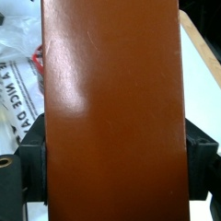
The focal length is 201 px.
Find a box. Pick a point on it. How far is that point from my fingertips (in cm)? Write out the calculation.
Where the fingertips would meet: at (106, 122), depth ≈ 11.2 cm
Box: at (112, 110), depth ≈ 7.2 cm
Ahead = object depth - fingertip depth = 7.2 - 11.2 = -4.0 cm
Right of the fingertips ≈ -0.1 cm
Down from the fingertips ≈ -0.6 cm
Straight-line distance = √(ahead² + right² + down²) = √((-4.0)² + (-0.1)² + (-0.6)²) = 4.0 cm
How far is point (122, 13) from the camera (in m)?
0.073
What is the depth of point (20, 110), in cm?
32.4
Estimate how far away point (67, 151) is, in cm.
7.2
